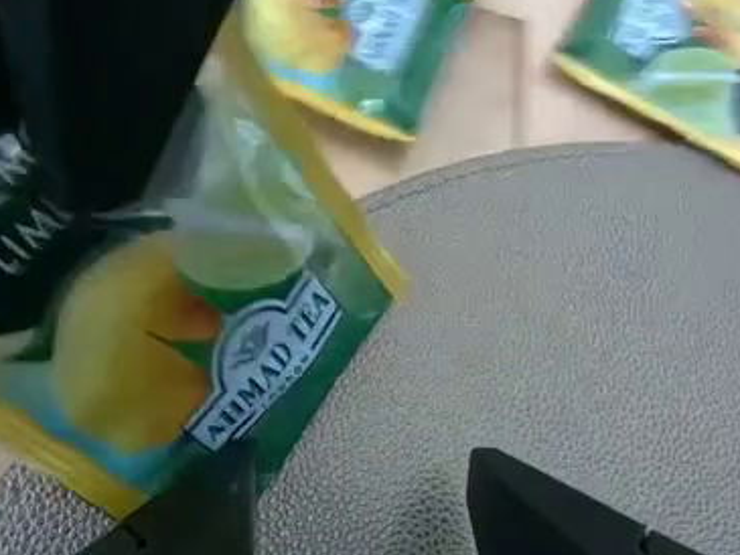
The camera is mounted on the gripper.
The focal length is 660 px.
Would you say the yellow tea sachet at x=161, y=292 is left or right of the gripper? left
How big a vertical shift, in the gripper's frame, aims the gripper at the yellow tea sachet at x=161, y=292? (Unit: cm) 3 up
